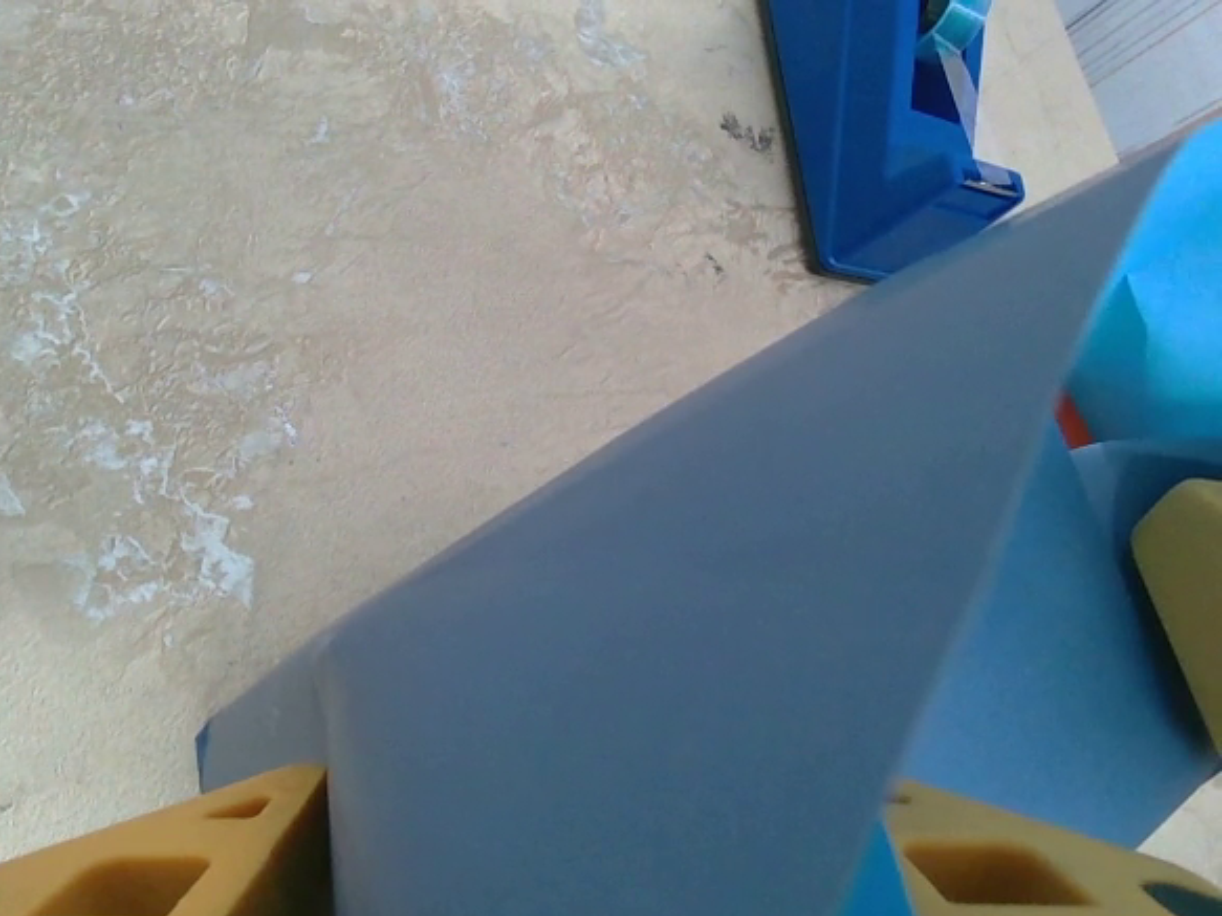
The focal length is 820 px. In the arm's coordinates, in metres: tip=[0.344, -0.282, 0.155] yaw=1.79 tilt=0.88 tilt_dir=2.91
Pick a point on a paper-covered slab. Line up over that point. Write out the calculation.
Paper-covered slab: pixel (719, 629)
Where the gripper would land: (299, 772)
Error right in the picture: about -0.004 m
Error up in the picture: about 0.014 m
Picture right, in the arm's axes = (cos(yaw), sin(yaw)) = (cos(1.79), sin(1.79)) = (-0.217, 0.976)
Picture up, in the arm's axes = (-sin(yaw), cos(yaw)) = (-0.976, -0.217)
Move = error right * picture right + error up * picture up = -0.004 * (-0.217, 0.976) + 0.014 * (-0.976, -0.217) = (-0.013, -0.007) m
Goal = tip + move = (0.344, -0.282) + (-0.013, -0.007) = (0.331, -0.289) m
Distance to move = sqrt((-0.013)^2 + (-0.007)^2) = 0.015 m
Lined up before moving (within 0.02 m)? 0.015 < 0.02, so yes
